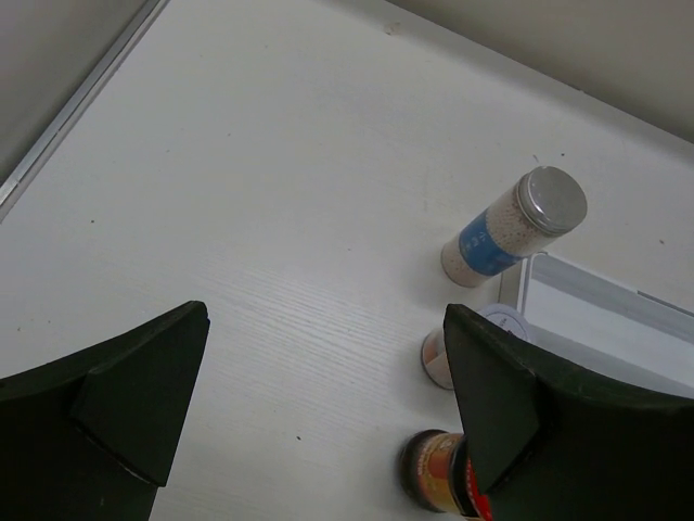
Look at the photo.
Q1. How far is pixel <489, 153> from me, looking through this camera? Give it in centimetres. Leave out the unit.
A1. 54.5

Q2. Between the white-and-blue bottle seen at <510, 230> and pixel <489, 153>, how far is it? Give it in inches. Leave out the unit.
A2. 8.7

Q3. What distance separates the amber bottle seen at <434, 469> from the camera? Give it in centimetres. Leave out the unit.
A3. 31.2

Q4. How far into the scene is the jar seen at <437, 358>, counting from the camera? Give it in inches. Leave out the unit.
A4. 15.3

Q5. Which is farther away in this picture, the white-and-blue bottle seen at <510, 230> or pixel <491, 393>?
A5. white-and-blue bottle seen at <510, 230>

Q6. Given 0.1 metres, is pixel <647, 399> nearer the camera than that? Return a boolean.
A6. true

